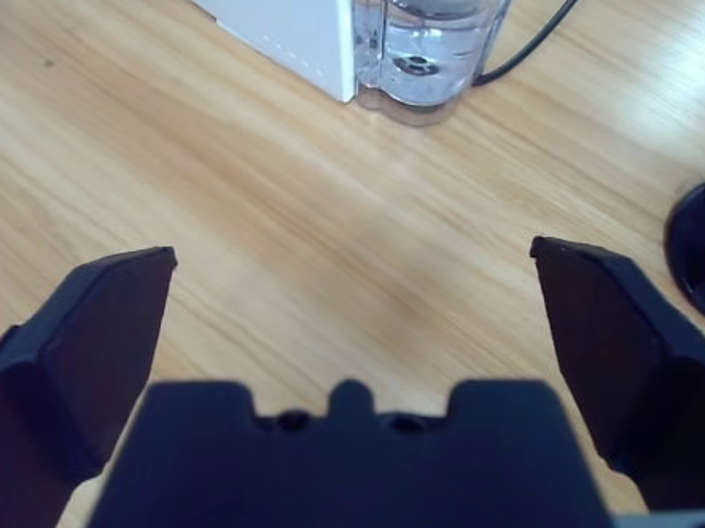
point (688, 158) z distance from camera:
328 millimetres.
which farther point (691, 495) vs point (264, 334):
Point (264, 334).
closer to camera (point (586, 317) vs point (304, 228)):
Point (586, 317).
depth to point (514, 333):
297 millimetres.
